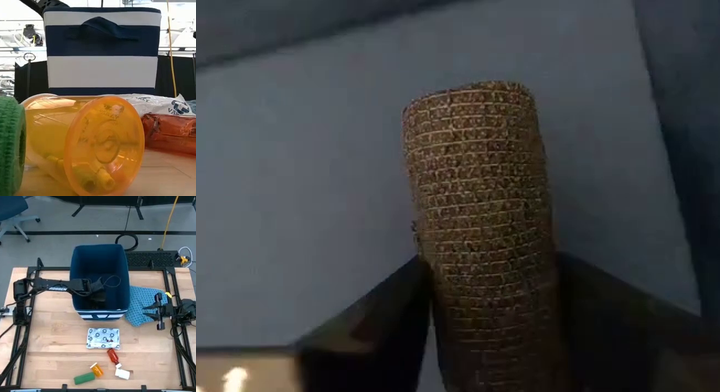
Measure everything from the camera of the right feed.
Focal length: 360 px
How far across, left or right, is the brown woven roll seen at (479, 220) from the jaws in cm? -> left 0.4 centimetres
Which way in the onboard image, up or down, gets the tool pointing at the brown woven roll seen at (479, 220)? -> up
Give me the range from the camera to the brown woven roll seen at (479, 220). Report lengths in cm. -> 8.8 centimetres
